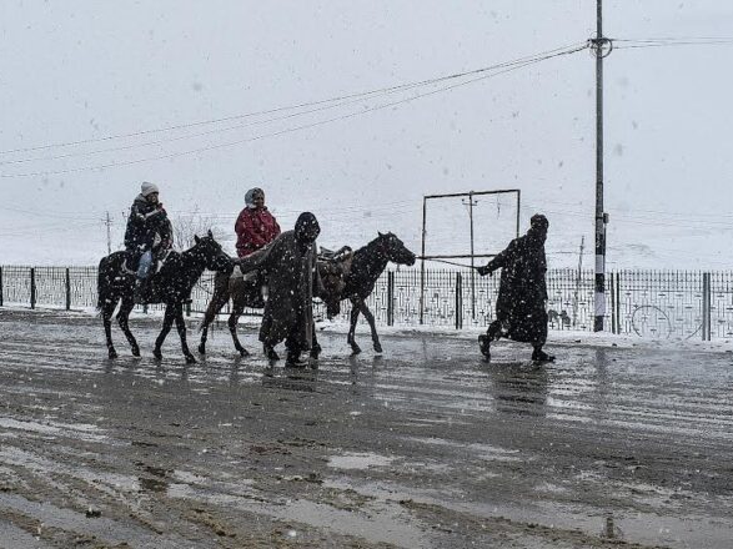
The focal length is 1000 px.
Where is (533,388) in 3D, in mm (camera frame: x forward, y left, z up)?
(10656, -1756, -1201)

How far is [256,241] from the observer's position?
15.7m

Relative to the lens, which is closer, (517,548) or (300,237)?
(517,548)

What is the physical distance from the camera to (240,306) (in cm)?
1508

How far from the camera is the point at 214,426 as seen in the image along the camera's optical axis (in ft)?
25.5

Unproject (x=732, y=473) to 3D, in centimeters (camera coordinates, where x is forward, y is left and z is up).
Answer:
(607, -217, -118)

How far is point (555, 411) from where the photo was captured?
8836mm

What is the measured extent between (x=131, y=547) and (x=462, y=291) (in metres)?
20.9

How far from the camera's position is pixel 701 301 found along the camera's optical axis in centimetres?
2340

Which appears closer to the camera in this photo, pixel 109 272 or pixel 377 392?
pixel 377 392

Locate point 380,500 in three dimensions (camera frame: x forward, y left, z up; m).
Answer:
(5.24, -0.07, -1.18)

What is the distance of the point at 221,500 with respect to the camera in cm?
520

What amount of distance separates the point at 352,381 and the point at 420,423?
331 cm

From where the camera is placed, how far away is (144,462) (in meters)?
6.21

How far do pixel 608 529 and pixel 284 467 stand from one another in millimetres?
2155

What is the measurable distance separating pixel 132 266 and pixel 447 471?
8956 millimetres

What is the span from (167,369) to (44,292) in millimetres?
24753

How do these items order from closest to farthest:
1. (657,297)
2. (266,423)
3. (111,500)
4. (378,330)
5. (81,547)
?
1. (81,547)
2. (111,500)
3. (266,423)
4. (378,330)
5. (657,297)

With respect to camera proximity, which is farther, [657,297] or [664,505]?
[657,297]

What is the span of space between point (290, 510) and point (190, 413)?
362 cm

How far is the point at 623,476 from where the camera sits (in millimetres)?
5955

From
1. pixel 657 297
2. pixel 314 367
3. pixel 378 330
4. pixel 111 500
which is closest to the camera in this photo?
pixel 111 500

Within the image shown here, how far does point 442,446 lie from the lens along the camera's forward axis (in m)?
6.92
